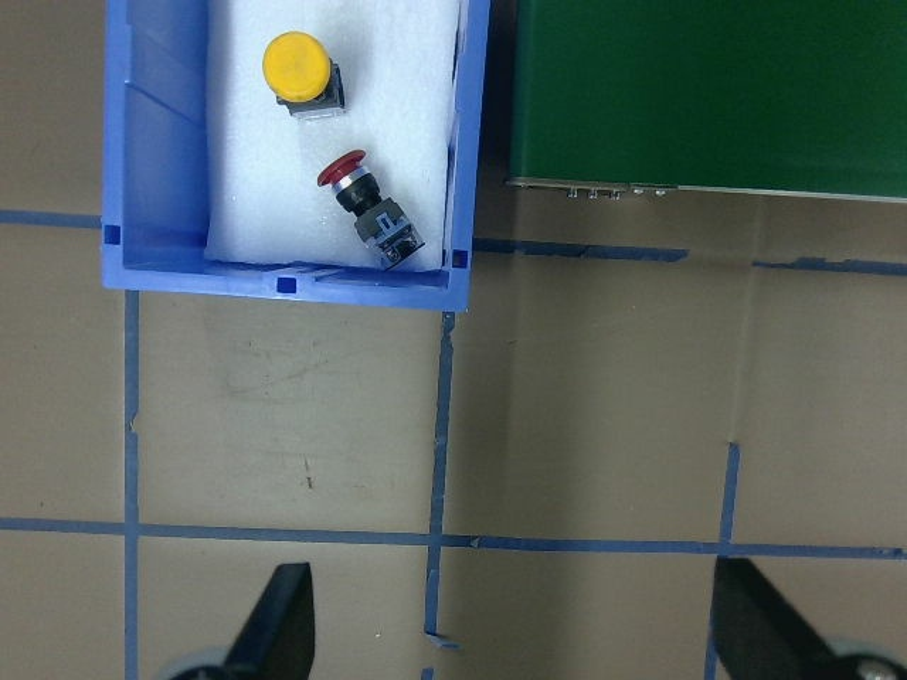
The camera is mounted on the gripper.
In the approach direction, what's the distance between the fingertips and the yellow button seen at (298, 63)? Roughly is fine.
about 0.24 m
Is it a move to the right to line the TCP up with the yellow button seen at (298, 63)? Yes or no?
no
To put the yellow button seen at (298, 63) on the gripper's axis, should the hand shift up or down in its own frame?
up
